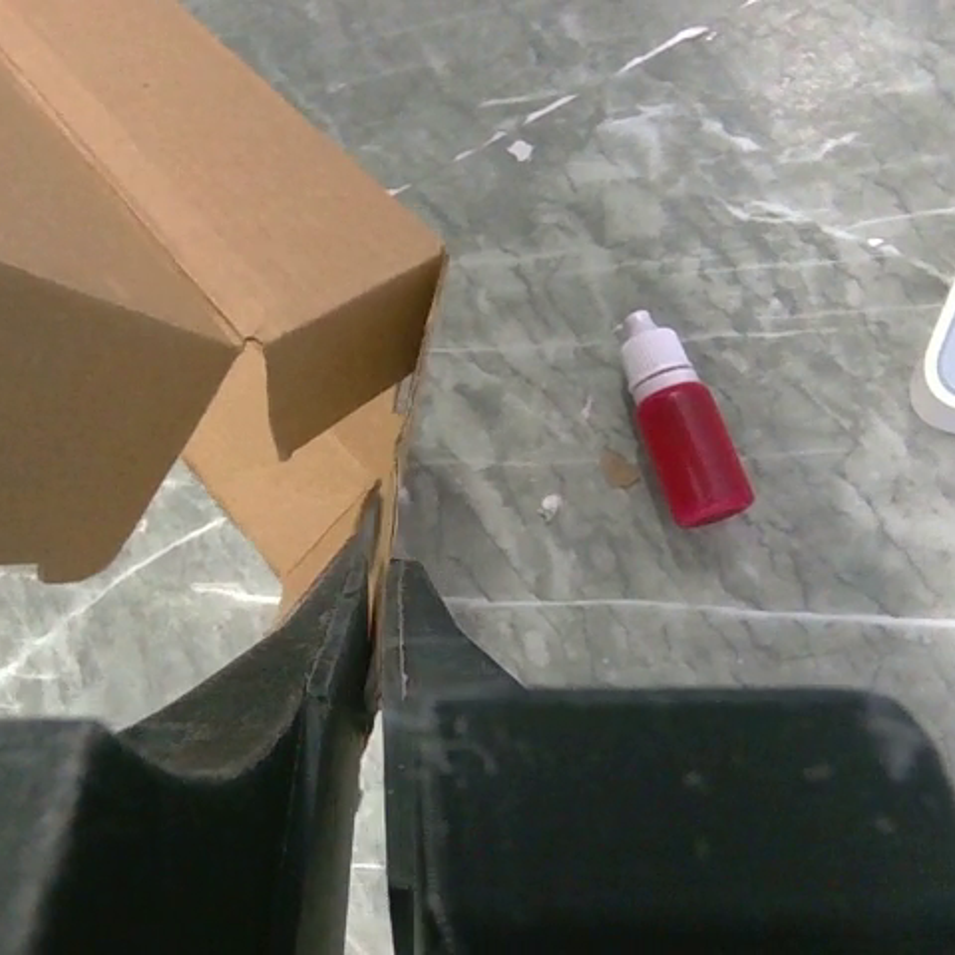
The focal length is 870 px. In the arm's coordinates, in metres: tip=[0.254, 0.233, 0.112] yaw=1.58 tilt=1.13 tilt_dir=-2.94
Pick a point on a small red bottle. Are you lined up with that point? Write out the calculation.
Small red bottle: at (681, 420)
Going straight down, the gripper lands at: (528, 614)
Gap right in the picture ≈ 0.045 m
Gap up in the picture ≈ 0.047 m
Picture right, in the arm's axes = (cos(yaw), sin(yaw)) = (cos(1.58), sin(1.58)) = (-0.009, 1.000)
Picture up, in the arm's axes = (-sin(yaw), cos(yaw)) = (-1.000, -0.009)
Move = gap right × picture right + gap up × picture up = 0.045 × (-0.009, 1.000) + 0.047 × (-1.000, -0.009) = (-0.047, 0.045) m
Target = tip + move = (0.254, 0.233) + (-0.047, 0.045) = (0.207, 0.278) m
Distance to move = √((-0.047)² + 0.045²) = 0.065 m
Lined up (within 0.02 m)? 0.065 ≥ 0.02, so no
